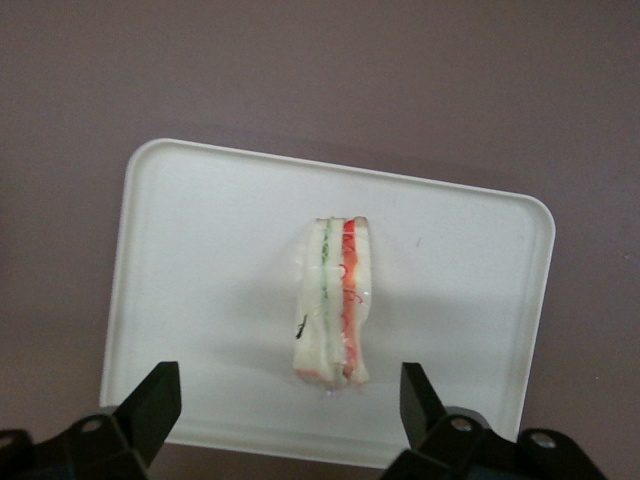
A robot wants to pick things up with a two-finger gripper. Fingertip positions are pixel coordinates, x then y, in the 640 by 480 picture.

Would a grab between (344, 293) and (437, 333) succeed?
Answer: No

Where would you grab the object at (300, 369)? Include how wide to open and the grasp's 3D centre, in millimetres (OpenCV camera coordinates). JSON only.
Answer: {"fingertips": [[289, 297], [381, 301]], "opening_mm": 78, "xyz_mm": [11, 46, 328]}

